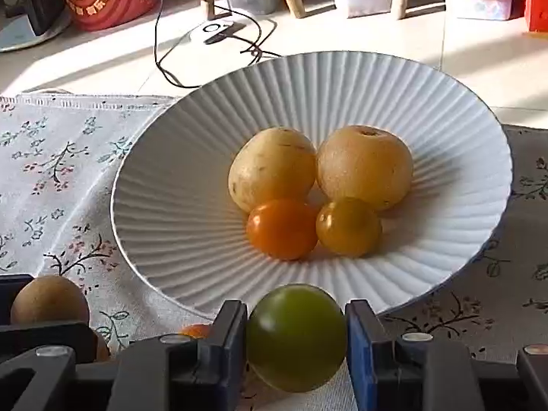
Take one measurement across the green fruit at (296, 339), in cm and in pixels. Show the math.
Physical size ≈ 2.7 cm
Opposite edges: (296, 284), (296, 393)
Size in pixels = 393 − 284 = 109 px
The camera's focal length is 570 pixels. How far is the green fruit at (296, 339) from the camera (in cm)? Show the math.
Distance = focal length × physical size / size in pixels = 570 × 2.7 / 109 = 14.1 cm
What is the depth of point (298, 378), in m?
0.129
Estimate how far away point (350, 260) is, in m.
0.268
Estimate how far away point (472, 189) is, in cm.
26.7
